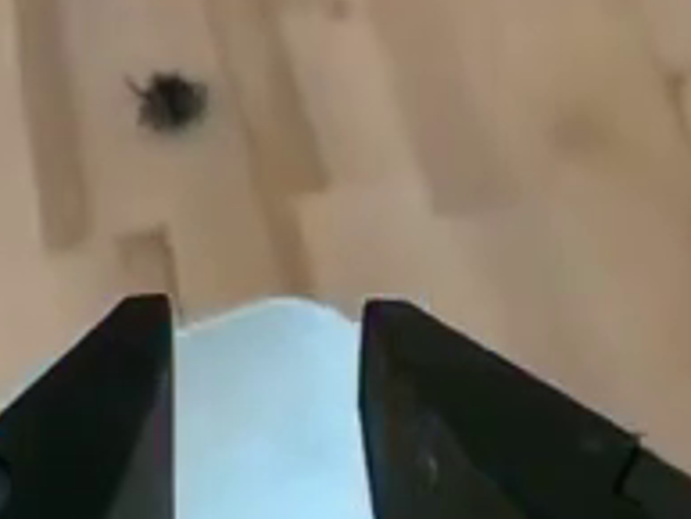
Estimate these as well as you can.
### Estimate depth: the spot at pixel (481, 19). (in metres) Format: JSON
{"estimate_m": 0.423}

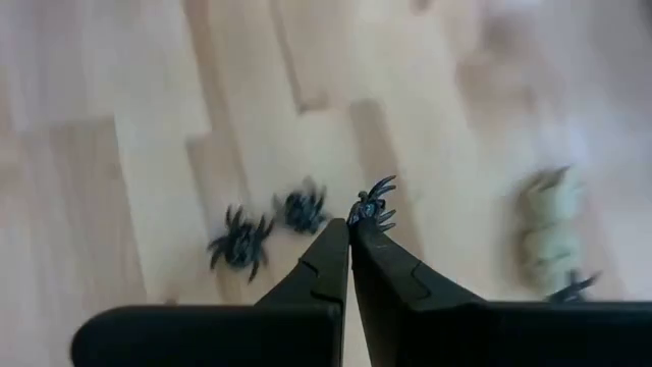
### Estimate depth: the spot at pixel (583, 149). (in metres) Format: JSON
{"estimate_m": 0.181}

